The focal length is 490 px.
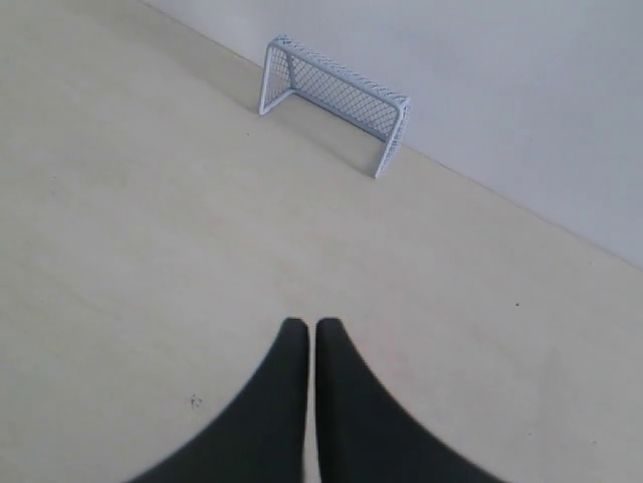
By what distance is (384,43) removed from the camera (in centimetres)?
66.0

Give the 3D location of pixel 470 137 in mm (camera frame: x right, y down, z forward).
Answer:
(207, -113, 681)

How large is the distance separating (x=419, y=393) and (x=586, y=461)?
0.560 ft

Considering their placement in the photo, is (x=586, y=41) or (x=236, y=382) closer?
(x=236, y=382)

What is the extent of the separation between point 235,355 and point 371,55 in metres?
0.436

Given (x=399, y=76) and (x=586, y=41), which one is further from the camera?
(x=399, y=76)

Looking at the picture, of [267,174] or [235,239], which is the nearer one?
[235,239]

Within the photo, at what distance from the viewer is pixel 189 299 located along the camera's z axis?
0.509 m

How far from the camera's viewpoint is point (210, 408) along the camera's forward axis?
44.5cm

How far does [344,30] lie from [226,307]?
40.7cm

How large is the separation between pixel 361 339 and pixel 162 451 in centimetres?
21.4

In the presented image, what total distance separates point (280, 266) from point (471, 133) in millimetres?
325

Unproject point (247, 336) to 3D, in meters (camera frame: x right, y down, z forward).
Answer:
(-0.072, 0.116, 0.496)

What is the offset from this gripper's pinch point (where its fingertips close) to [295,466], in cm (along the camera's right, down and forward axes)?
(-0.3, -0.1, -5.7)

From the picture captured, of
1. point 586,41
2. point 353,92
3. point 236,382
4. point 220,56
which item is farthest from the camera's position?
point 220,56

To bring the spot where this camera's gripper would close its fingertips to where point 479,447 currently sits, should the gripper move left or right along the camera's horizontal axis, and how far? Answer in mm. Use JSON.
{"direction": "right", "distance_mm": 151}

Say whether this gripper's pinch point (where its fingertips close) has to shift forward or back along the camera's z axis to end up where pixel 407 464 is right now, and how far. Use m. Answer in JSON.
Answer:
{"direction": "back", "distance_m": 0.058}

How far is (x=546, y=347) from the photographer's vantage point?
56.1cm

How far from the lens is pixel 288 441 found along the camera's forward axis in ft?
0.224

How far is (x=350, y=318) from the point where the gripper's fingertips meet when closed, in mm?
421

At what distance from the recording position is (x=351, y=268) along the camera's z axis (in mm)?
577

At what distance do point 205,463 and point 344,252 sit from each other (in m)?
0.532

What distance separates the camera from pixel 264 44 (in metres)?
0.768

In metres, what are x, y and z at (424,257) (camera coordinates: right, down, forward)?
(0.129, 0.045, 0.612)

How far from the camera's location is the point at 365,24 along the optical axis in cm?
65.7

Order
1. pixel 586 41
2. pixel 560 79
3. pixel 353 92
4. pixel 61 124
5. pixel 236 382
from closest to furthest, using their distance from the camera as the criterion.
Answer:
pixel 236 382 → pixel 586 41 → pixel 560 79 → pixel 61 124 → pixel 353 92

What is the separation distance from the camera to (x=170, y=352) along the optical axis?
0.470 metres
